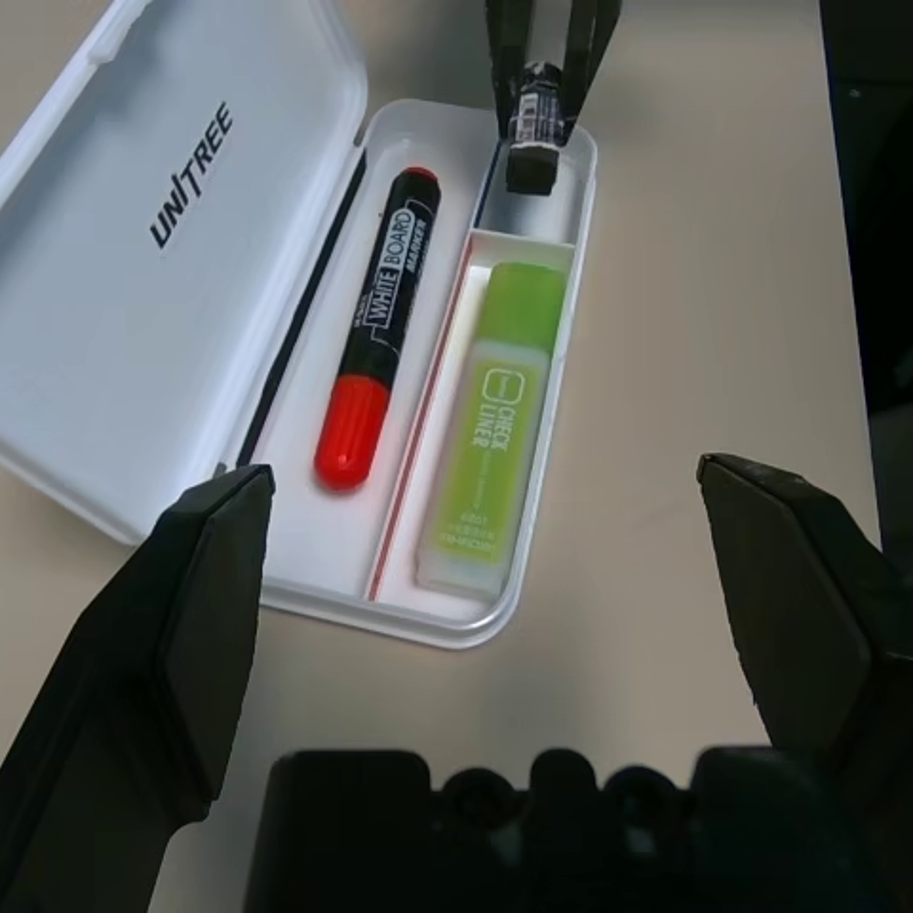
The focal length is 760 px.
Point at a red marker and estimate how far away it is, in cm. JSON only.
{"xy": [360, 398], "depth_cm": 22.1}
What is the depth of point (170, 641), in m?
0.080
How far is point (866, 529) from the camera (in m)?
0.217
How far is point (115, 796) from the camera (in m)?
0.075
